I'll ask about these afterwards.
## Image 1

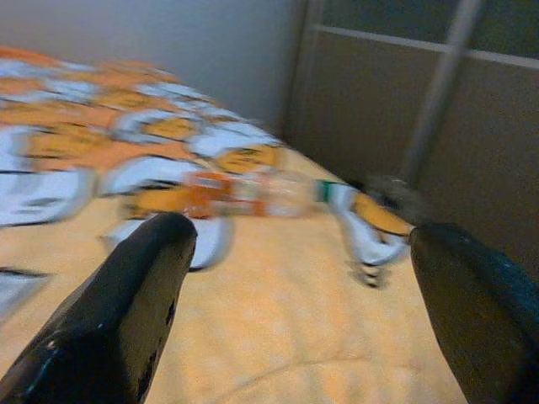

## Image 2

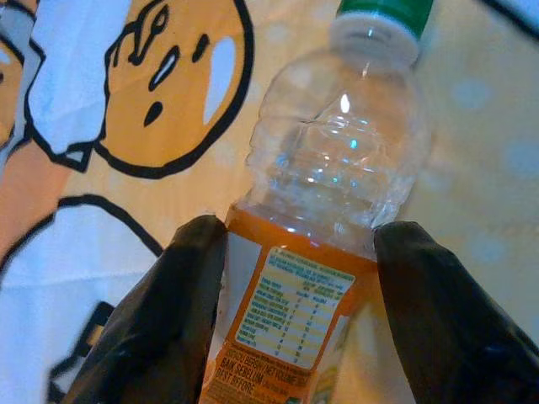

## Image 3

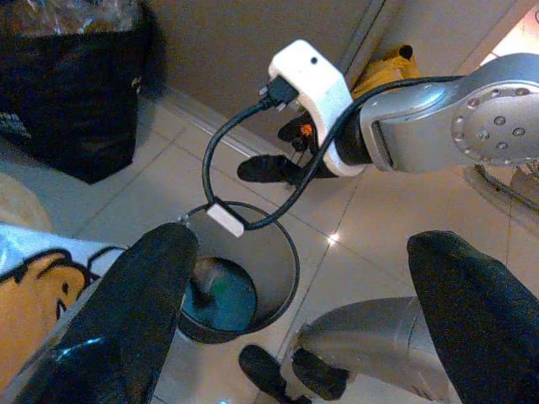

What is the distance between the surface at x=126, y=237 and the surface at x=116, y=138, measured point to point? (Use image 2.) 55 millimetres
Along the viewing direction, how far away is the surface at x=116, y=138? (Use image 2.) 180 millimetres
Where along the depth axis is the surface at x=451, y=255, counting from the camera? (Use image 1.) 83 millimetres
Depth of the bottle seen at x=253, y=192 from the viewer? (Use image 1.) 395 millimetres
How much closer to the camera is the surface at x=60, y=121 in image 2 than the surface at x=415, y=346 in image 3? 96 millimetres
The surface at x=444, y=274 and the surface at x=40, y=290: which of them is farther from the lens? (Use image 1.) the surface at x=40, y=290
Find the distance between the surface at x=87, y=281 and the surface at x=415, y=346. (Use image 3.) 302 millimetres
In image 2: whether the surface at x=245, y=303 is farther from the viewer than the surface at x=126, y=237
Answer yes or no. no
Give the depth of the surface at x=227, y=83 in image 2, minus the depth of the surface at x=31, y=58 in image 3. -513 millimetres
